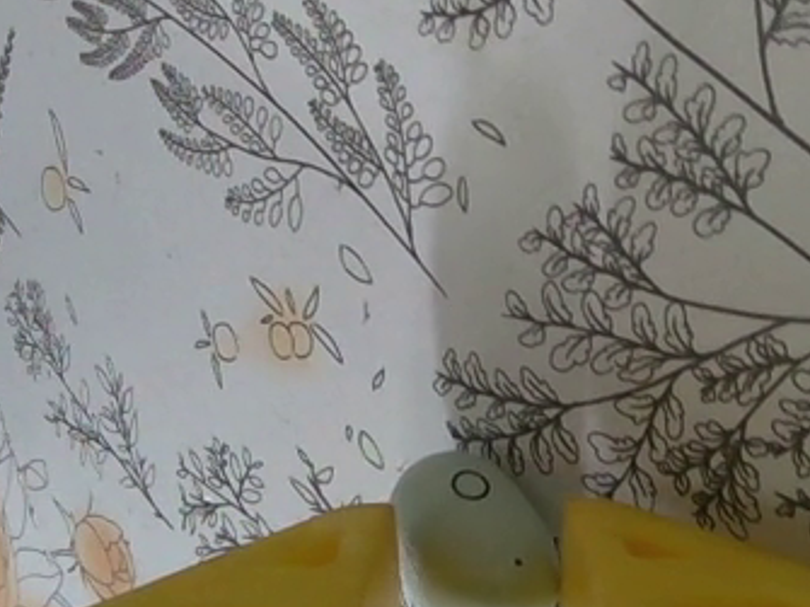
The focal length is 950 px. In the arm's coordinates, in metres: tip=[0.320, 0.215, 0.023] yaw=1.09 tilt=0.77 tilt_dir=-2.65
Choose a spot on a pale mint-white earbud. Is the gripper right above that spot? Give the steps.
Pale mint-white earbud: pixel (475, 545)
Where the gripper would land: (513, 530)
Offset right in the image: about -0.004 m
Offset up in the image: about -0.002 m
Image right, in the arm's axes = (cos(yaw), sin(yaw)) = (cos(1.09), sin(1.09)) = (0.462, 0.887)
Image up, in the arm's axes = (-sin(yaw), cos(yaw)) = (-0.887, 0.462)
Move = offset right * image right + offset up * image up = -0.004 * (0.462, 0.887) + (-0.002) * (-0.887, 0.462) = (0.000, -0.004) m
Target = tip + move = (0.320, 0.215) + (0.000, -0.004) = (0.320, 0.211) m
Distance to move = sqrt(0.000^2 + (-0.004)^2) = 0.004 m
Lined up (within 0.02 m)? 0.004 < 0.02, so yes
